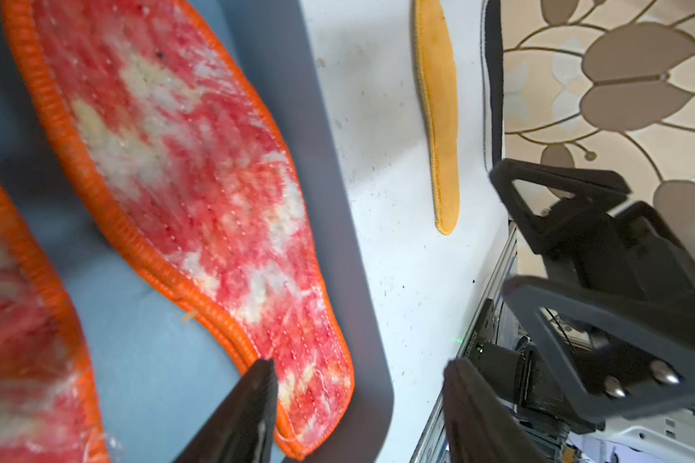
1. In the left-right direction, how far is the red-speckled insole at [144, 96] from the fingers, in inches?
Around 2.8 in left.
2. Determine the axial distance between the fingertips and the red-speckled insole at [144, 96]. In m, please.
About 0.043 m along the axis.
